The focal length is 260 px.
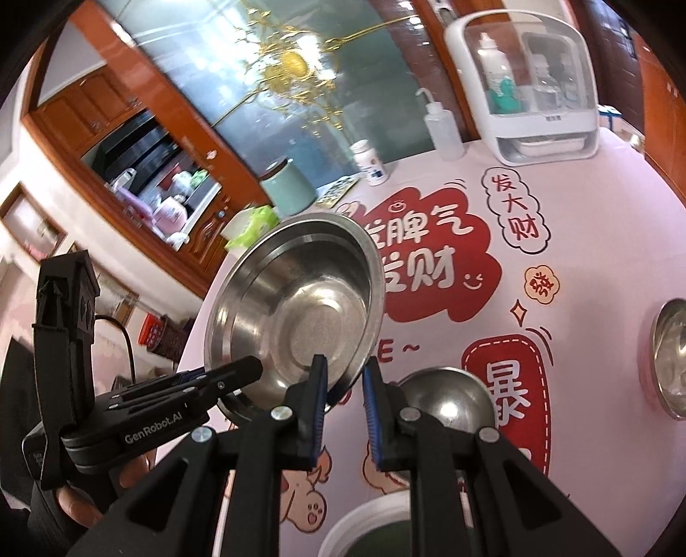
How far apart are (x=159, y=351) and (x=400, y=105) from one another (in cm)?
159.7

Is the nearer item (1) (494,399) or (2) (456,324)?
(1) (494,399)

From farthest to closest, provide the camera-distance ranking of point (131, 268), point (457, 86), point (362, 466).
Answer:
point (131, 268)
point (457, 86)
point (362, 466)

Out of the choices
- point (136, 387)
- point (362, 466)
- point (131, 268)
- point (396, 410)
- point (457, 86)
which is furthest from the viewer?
point (131, 268)

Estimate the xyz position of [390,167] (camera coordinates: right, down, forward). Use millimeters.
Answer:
(110, -304, 563)

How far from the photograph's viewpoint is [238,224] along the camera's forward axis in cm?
61.5

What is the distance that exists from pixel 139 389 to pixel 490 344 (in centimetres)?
33.4

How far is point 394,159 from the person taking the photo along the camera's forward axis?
600 mm

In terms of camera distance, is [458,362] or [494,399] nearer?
[494,399]

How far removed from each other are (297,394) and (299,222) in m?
0.13

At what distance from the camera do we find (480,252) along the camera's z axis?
0.33 metres

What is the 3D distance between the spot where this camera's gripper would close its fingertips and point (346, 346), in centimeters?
4.6

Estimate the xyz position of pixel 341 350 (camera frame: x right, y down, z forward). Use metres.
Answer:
(-0.002, 0.038, 0.177)

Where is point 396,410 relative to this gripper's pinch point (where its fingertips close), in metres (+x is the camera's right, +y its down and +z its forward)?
(0.017, 0.005, -0.043)

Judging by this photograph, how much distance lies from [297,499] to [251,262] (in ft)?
0.95

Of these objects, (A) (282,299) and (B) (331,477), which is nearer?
(A) (282,299)

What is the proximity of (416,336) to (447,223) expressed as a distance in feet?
0.65

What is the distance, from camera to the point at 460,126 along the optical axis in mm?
489

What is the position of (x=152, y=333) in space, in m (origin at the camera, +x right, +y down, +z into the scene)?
(-1.083, 0.215, 1.178)

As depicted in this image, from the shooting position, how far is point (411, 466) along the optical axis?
6.6cm

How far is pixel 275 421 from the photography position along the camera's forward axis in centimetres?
7.6

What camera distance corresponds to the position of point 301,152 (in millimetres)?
628

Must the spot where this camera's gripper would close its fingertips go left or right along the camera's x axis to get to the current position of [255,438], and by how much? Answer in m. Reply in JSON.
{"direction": "left", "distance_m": 0.028}

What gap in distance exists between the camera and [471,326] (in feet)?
0.92

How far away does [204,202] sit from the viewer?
1.45 meters

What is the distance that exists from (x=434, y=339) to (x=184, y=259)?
1388 mm

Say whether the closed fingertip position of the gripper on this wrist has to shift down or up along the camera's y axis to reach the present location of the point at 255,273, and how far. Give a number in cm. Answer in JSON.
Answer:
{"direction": "up", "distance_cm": 5.5}
